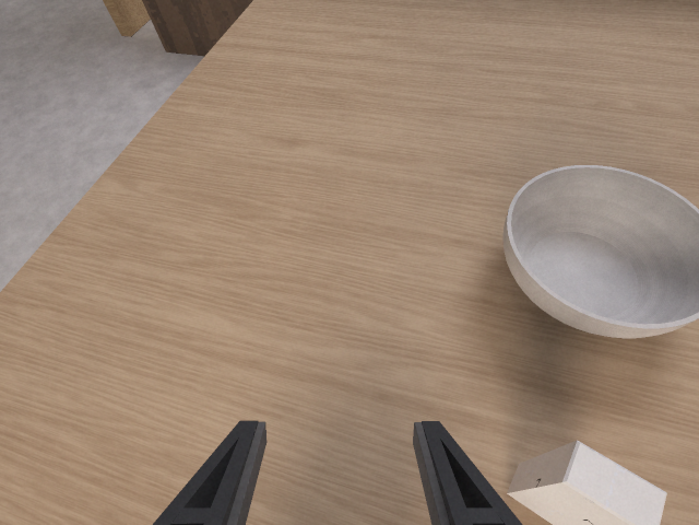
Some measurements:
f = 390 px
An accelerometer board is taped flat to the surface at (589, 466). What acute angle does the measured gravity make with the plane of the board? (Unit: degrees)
90
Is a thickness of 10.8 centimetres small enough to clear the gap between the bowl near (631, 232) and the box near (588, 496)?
no
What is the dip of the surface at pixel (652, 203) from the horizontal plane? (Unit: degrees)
79
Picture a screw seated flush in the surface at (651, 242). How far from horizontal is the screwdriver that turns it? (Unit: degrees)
42
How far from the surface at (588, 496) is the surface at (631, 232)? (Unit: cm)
17.6
